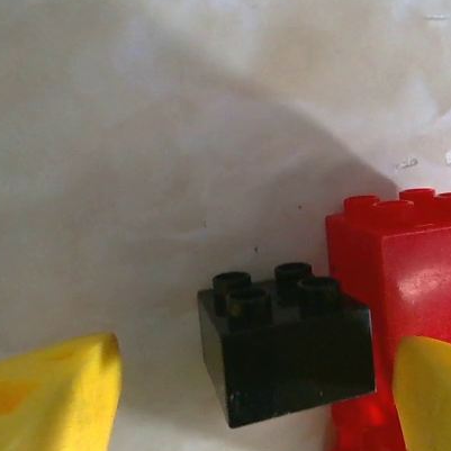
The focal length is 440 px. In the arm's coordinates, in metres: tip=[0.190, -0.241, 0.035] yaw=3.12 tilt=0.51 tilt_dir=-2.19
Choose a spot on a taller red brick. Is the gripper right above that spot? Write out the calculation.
Taller red brick: at (424, 299)
Where the gripper would land: (257, 357)
Error right in the picture ≈ 0.038 m
Error up in the picture ≈ 0.011 m
Picture right, in the arm's axes = (cos(yaw), sin(yaw)) = (cos(3.12), sin(3.12)) = (-1.000, 0.022)
Picture up, in the arm's axes = (-sin(yaw), cos(yaw)) = (-0.022, -1.000)
Move = error right × picture right + error up × picture up = 0.038 × (-1.000, 0.022) + 0.011 × (-0.022, -1.000) = (-0.038, -0.010) m
New position = tip + move = (0.190, -0.241) + (-0.038, -0.010) = (0.152, -0.251) m
Distance to move = √((-0.038)² + (-0.010)²) = 0.039 m
Lined up (within 0.02 m)? 0.039 ≥ 0.02, so no
